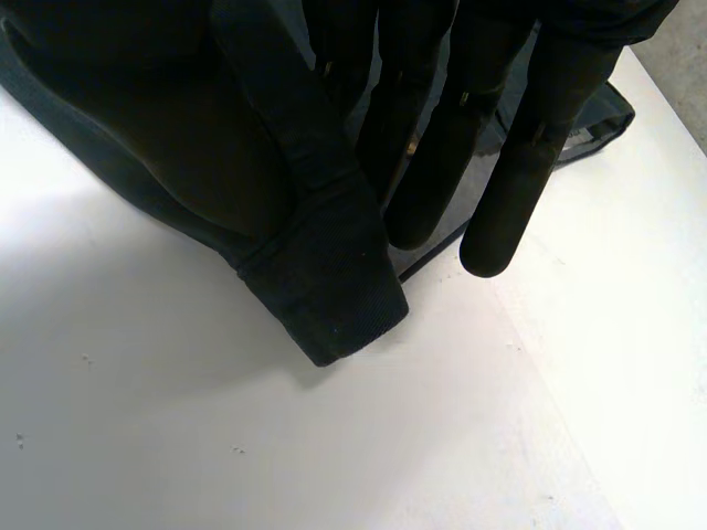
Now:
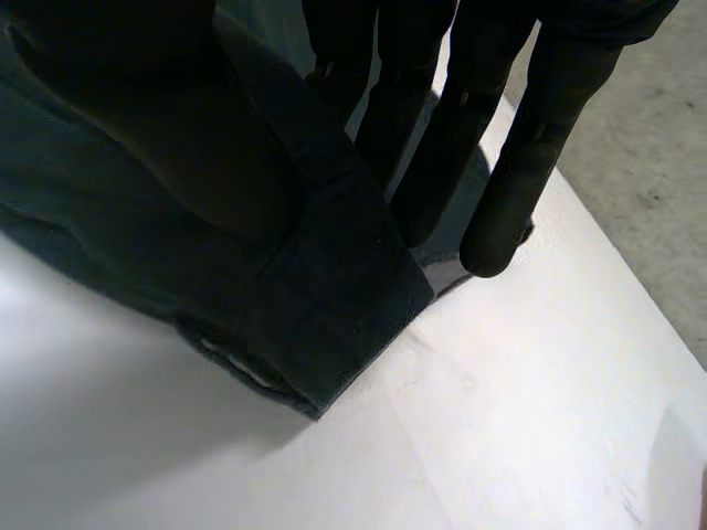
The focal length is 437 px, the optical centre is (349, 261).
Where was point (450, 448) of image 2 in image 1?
[544, 324]
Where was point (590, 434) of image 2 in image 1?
[683, 335]
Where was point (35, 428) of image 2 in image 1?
[156, 245]
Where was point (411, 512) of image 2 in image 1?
[508, 376]
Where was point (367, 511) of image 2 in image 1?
[466, 367]
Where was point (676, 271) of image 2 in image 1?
out of view
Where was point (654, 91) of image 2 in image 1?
out of view
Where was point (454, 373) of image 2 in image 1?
[546, 256]
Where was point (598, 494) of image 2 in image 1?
[690, 392]
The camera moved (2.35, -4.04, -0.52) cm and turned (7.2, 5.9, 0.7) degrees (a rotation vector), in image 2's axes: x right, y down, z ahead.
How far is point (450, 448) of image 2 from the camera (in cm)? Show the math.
Match in image 1: (544, 324)
Lens distortion: small
With the camera's turn undone = (544, 324) rotated by (-7.2, -5.9, -0.7) degrees = (497, 376)
Disparity in y = 376 - 448 = -72 px
Pixels from centre = 376 - 261 = 115 px
Depth = (focal length * move down - pixels from centre * move ahead) / disparity = (437 * (-4.04) - 115 * (-0.52)) / (-72) = (-1765.48 - (-59.8)) / (-72) = -1705.68 / (-72) = 23.7 cm
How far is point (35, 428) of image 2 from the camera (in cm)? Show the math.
Match in image 1: (156, 245)
Lens distortion: small
With the camera's turn undone = (156, 245) rotated by (-7.2, -5.9, -0.7) degrees = (99, 303)
Disparity in y = 303 - 428 = -125 px
Pixels from centre = 303 - 261 = 42 px
Depth = (focal length * move down - pixels from centre * move ahead) / disparity = (437 * (-4.04) - 42 * (-0.52)) / (-125) = (-1765.48 - (-21.84)) / (-125) = -1743.64 / (-125) = 13.9 cm
